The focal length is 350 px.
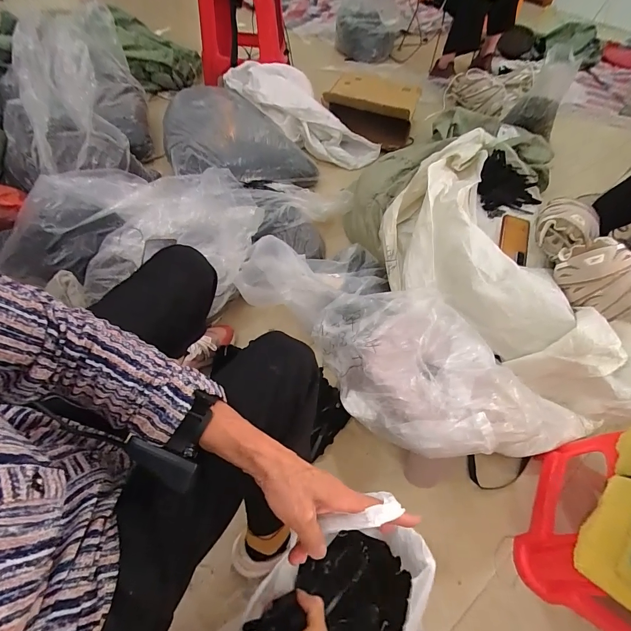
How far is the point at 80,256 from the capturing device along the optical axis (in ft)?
2.807

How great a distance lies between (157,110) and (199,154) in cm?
40.9

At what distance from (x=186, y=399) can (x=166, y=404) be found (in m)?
0.018

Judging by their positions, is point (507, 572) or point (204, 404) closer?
point (204, 404)

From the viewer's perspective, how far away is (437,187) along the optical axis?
2.892ft

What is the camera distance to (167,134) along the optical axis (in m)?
1.093

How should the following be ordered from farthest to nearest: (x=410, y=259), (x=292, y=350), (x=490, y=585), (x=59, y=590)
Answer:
1. (x=410, y=259)
2. (x=490, y=585)
3. (x=292, y=350)
4. (x=59, y=590)

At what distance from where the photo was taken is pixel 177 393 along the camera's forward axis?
0.313 m

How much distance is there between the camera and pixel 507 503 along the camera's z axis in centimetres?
73.1

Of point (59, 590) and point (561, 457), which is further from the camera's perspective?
point (561, 457)

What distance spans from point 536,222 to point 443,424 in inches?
28.68

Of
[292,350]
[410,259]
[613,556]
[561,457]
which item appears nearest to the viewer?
[292,350]

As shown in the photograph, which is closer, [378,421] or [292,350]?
[292,350]

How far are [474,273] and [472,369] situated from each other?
0.301m

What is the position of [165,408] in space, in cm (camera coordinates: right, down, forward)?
(-13.3, 8.2, 30.8)

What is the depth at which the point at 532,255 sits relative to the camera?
101.2 centimetres

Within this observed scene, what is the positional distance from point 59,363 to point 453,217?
86.3 centimetres

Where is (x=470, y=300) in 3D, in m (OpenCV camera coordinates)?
(0.390, -0.039, 0.878)

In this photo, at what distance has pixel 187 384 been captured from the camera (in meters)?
0.320

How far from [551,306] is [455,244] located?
0.841ft

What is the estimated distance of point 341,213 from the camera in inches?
47.19

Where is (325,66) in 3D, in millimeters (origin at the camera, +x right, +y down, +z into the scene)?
(53, -1358, 1896)

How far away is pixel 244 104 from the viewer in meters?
1.171
